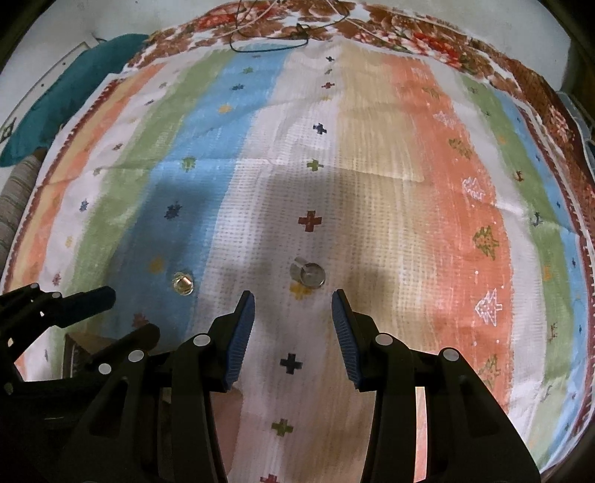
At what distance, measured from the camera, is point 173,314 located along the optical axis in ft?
0.562

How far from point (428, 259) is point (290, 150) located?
6.77 inches

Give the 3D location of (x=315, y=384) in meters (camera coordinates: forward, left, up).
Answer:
(0.143, -0.013, -0.103)

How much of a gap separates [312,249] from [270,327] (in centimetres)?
7.0

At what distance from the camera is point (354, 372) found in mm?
71

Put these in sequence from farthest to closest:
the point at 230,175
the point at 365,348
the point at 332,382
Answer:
the point at 230,175
the point at 332,382
the point at 365,348

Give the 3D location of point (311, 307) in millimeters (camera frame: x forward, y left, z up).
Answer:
(167, -11, -48)

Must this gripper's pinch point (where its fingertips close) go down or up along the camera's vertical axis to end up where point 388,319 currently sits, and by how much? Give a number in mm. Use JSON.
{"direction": "down", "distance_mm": 23}

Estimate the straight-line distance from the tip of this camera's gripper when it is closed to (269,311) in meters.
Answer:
0.047

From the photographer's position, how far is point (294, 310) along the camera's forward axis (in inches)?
6.57

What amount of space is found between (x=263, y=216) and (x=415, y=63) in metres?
0.483

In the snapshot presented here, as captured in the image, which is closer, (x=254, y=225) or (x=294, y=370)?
(x=294, y=370)

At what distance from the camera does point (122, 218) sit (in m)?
0.211

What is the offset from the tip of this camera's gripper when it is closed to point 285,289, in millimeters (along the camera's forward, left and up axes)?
(44, 10, 1)

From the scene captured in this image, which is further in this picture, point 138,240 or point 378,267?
point 138,240

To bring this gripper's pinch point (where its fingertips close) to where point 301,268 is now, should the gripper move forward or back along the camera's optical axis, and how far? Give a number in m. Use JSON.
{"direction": "forward", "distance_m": 0.050}

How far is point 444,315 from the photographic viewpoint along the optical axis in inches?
6.29

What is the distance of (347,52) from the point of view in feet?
1.077

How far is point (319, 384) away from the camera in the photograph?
0.143 meters

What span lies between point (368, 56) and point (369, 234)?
0.408 metres

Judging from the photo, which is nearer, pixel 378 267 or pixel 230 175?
pixel 378 267

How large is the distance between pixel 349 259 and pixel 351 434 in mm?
144

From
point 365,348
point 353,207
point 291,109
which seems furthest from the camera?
point 291,109

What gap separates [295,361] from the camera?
5.95 inches

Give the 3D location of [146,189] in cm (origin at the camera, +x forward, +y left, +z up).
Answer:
(22.5, 17.9, 6.4)

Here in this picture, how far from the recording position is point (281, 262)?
182 millimetres

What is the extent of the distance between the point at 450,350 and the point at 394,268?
0.114m
